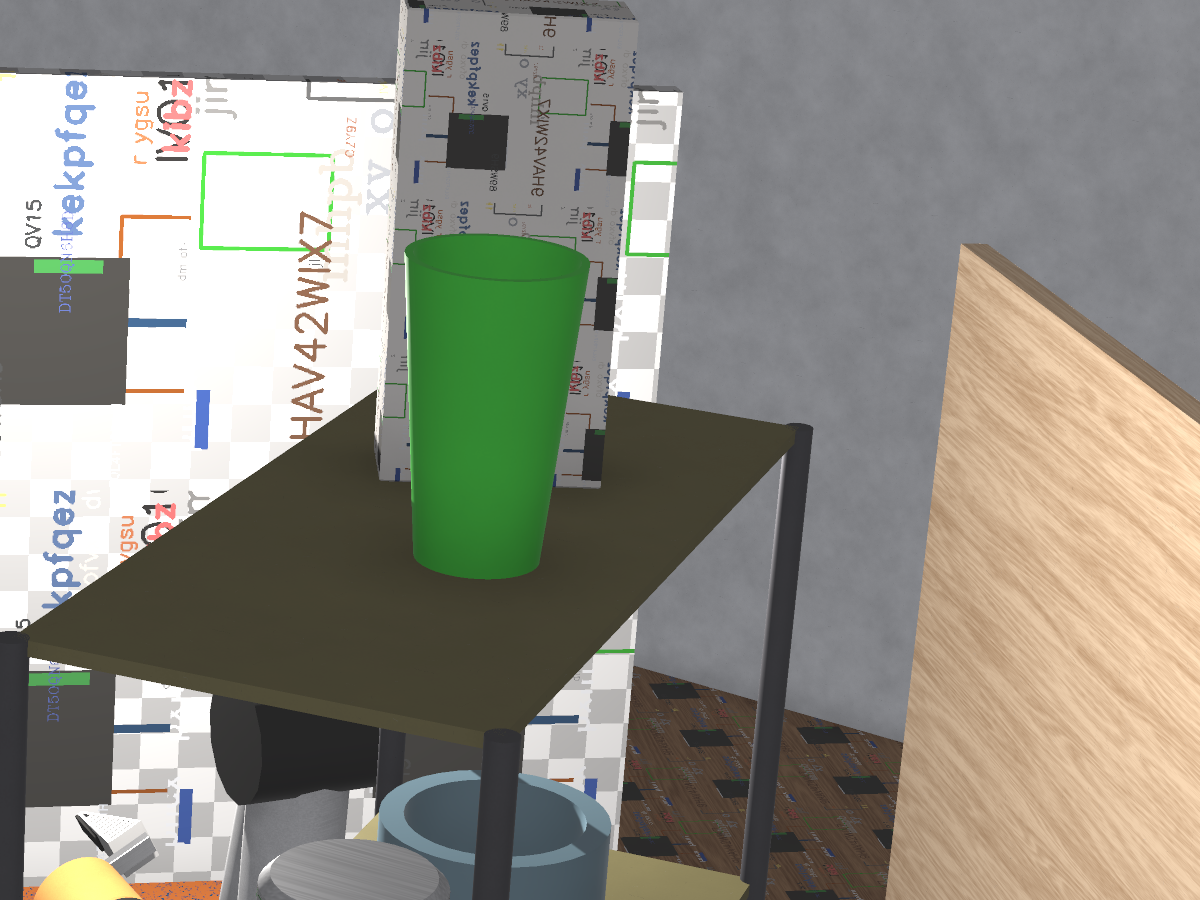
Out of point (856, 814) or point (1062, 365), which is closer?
point (1062, 365)

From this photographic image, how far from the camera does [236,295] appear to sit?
220.8 cm

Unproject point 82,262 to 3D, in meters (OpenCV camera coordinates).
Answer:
(-0.345, -0.125, 2.176)

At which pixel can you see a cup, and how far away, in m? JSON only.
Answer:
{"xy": [487, 395], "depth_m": 1.131}

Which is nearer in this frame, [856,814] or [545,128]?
[545,128]

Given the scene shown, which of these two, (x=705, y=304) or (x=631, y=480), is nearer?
(x=631, y=480)

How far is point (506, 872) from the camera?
1.035 m

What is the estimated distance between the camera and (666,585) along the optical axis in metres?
4.818

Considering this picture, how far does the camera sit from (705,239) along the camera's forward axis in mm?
4651

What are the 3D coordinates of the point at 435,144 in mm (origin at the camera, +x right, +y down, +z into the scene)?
(-61, -114, 1214)

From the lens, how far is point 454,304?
44.15 inches

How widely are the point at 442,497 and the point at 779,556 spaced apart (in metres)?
0.262

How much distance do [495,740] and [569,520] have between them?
0.217m

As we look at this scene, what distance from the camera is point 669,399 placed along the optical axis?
4742mm

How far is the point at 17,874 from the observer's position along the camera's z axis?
109.3 cm

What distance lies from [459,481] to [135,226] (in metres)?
1.076

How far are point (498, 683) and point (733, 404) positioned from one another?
363.3 cm

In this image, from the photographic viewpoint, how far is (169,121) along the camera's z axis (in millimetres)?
2160
